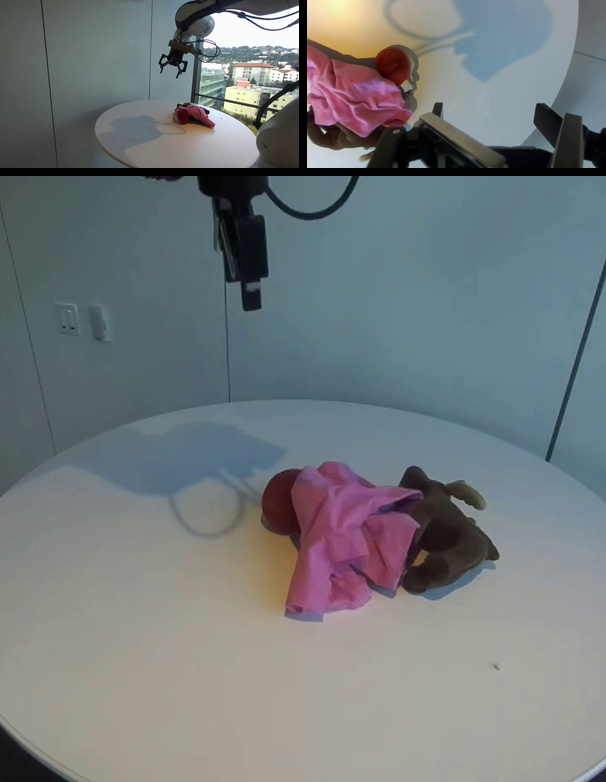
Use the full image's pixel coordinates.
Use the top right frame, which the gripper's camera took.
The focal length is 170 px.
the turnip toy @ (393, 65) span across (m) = 0.078
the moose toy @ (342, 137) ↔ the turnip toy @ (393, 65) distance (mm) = 214
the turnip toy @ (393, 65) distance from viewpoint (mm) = 342
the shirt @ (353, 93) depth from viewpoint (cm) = 34.6
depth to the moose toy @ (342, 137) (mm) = 391
